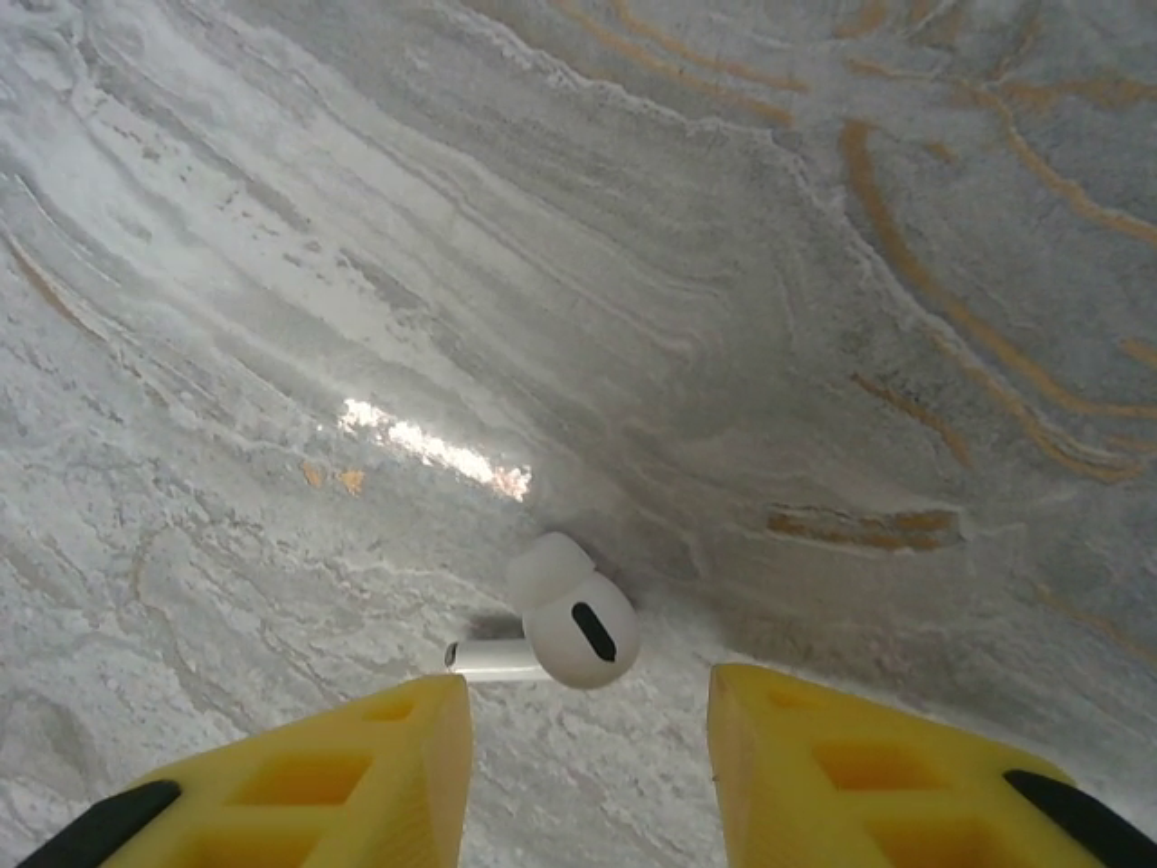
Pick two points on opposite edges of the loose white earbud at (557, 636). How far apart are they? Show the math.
True span ≈ 1.9 cm
Endpoints: (509, 603), (617, 678)
Span in pixels = √((617 − 509)² + (678 − 603)²) = 131 px
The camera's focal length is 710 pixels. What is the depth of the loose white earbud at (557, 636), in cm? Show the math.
Depth = focal length × true span / span in pixels = 710 × 1.9 / 131 = 10.3 cm
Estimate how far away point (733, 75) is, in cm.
8.2
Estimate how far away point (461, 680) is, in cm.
9.0
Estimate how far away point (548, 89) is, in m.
0.088
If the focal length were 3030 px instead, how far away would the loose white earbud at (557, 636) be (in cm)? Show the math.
Depth = focal length × true span / span in pixels = 3030 × 1.9 / 131 = 43.9 cm
